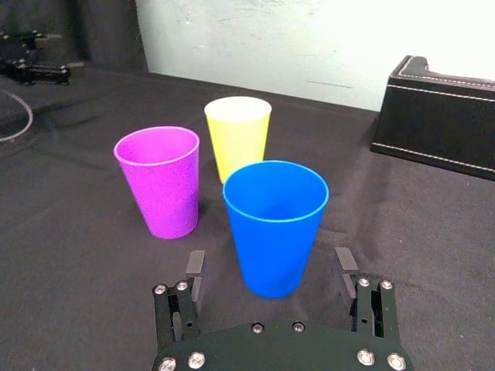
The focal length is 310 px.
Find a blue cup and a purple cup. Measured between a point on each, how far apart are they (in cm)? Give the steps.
Blue cup: at (276, 224), depth ≈ 15.9 cm
Purple cup: at (161, 180), depth ≈ 21.6 cm
Difference across the image ≈ 8.1 cm
Depth difference = 21.6 − 15.9 = 5.7 cm
Straight-line distance = √(difference across the image² + depth difference²) = √(8.1² + 5.7²) = 9.9 cm
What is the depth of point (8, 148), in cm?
39.8
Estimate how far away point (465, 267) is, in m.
0.238
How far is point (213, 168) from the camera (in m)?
0.359
